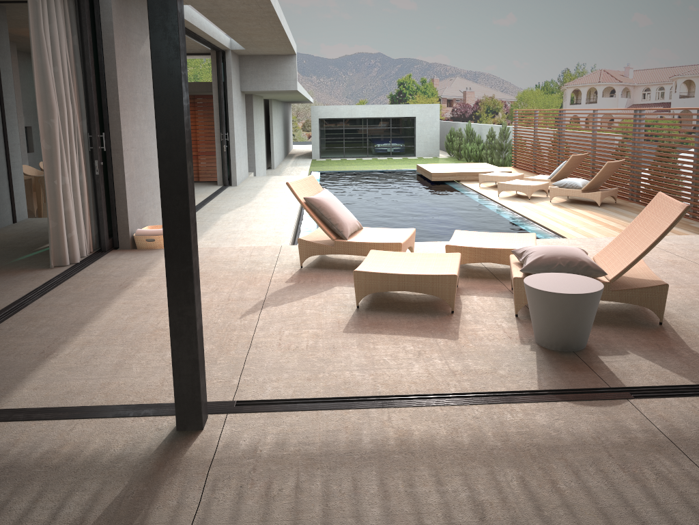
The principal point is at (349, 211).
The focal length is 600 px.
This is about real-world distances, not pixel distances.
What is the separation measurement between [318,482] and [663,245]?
17.8ft

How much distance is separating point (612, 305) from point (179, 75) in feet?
11.8

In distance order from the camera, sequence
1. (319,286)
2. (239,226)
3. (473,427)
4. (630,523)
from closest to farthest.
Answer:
1. (630,523)
2. (473,427)
3. (319,286)
4. (239,226)

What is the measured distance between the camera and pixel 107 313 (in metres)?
4.56

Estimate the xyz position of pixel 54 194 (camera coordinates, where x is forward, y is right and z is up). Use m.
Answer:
(5.82, -2.85, 0.17)

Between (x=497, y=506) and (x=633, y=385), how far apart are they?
1.40 m

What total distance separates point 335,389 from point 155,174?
209 inches

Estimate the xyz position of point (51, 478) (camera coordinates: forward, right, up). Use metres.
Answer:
(2.45, -1.21, -1.09)

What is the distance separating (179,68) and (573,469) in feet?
7.62

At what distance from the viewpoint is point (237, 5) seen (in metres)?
8.53

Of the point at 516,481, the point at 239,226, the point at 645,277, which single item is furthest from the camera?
the point at 239,226

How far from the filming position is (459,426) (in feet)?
9.20

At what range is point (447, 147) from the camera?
102 feet

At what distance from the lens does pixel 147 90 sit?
7.51 meters

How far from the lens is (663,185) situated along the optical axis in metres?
10.3

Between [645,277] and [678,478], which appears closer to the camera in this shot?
[678,478]

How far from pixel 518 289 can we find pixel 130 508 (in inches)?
115

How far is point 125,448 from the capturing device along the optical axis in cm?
267

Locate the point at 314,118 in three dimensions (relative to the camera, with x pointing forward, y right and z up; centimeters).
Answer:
(3167, -185, 489)

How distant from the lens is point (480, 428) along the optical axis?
9.15 ft

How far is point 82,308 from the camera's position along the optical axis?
4.68 m

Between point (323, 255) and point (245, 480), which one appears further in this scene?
point (323, 255)

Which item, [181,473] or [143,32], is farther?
[143,32]
